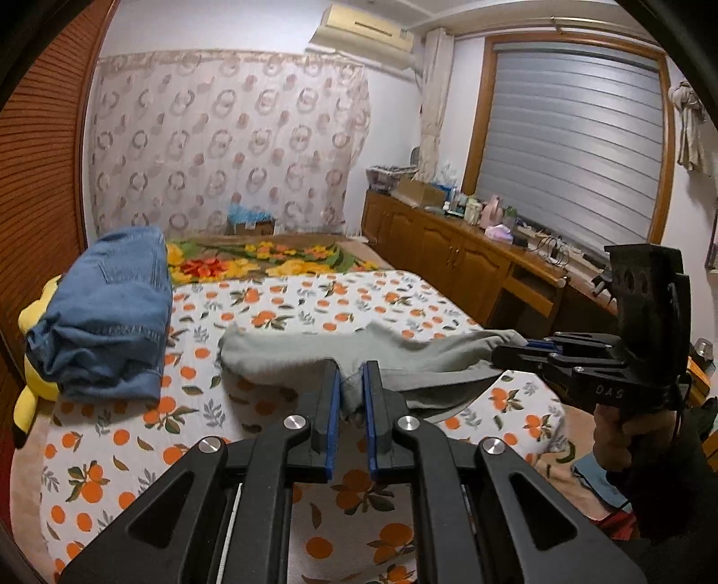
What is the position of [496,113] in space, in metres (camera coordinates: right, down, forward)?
(1.043, -1.382, 1.461)

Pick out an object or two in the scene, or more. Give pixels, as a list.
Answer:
- yellow plush toy (45, 387)

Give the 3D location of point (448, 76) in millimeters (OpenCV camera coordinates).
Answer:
(768, -1823, 1564)

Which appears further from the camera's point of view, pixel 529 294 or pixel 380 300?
pixel 529 294

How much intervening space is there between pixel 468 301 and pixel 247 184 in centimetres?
169.3

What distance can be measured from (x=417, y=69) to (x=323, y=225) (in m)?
1.625

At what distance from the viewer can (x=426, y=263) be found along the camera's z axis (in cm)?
176.7

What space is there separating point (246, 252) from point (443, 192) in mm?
1388

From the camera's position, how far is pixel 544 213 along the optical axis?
1388 millimetres

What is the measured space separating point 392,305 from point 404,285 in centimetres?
9.6

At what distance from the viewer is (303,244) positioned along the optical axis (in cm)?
146.2

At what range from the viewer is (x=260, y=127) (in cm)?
161.6

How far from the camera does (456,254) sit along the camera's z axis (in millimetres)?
1539

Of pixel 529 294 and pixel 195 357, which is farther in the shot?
pixel 529 294

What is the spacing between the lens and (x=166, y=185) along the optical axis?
1.497 metres

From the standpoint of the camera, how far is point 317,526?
0.537 ft

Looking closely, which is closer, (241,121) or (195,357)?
(195,357)

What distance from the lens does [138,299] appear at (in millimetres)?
231
